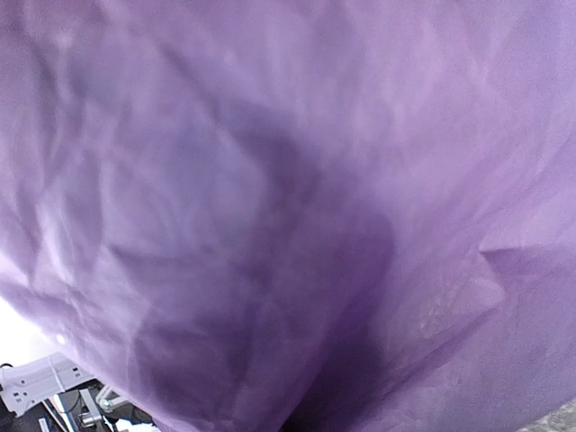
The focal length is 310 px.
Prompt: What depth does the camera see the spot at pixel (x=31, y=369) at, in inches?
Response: I'd say 11.8 in.

